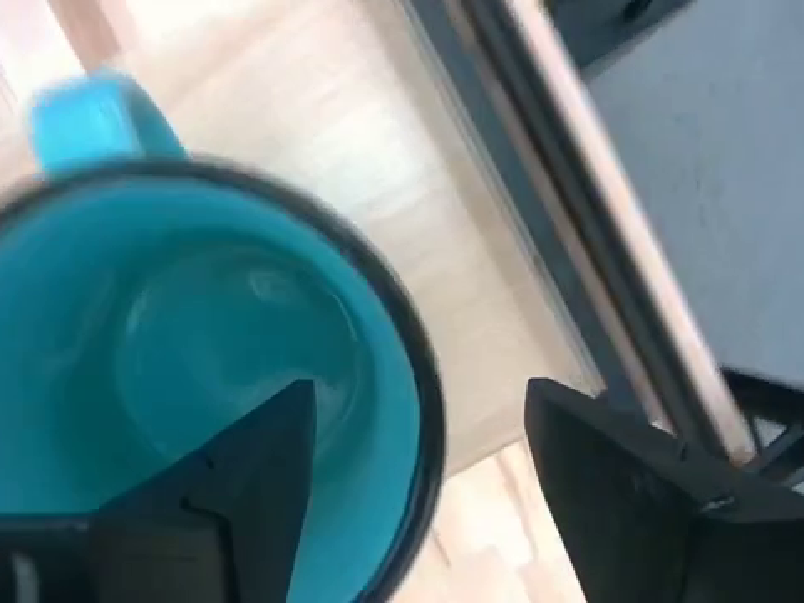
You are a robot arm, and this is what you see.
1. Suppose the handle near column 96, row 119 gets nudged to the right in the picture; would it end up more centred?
yes
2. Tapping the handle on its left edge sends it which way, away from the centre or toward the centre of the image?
toward the centre
